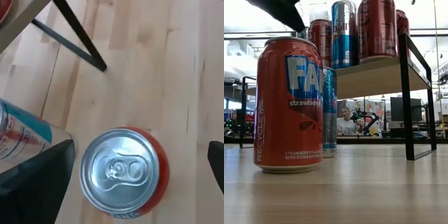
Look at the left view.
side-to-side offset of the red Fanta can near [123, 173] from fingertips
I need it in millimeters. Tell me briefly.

Close to 10 millimetres left.

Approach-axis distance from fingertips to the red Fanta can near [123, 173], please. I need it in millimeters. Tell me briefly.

Something like 10 millimetres.

